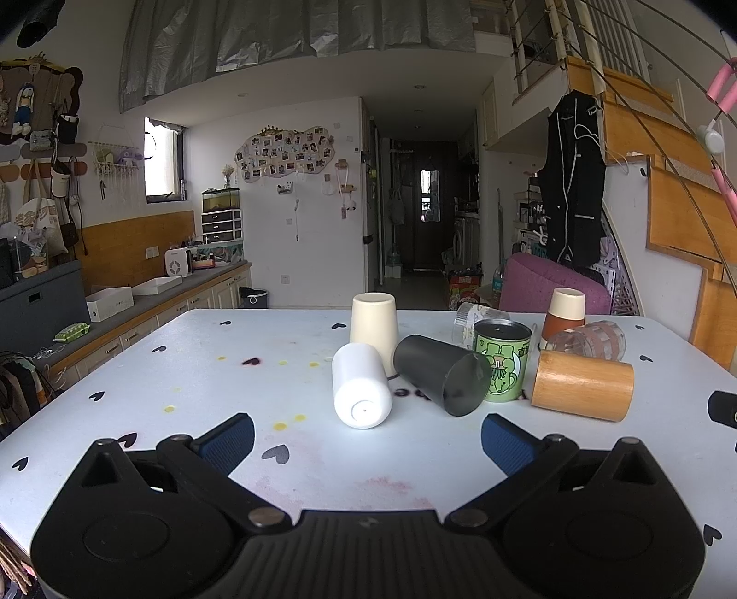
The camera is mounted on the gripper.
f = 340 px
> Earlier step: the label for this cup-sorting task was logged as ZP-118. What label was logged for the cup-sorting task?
The label logged for the task was ZP-118.
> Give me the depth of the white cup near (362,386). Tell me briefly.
I'd estimate 321 millimetres.
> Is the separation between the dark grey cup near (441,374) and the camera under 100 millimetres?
No
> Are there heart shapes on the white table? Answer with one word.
Yes
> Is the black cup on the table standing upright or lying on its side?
Lying on its side
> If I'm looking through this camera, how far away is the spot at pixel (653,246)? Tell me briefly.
The spot at pixel (653,246) sits about 600 millimetres away.
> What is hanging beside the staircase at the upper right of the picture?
A black garment with white trim
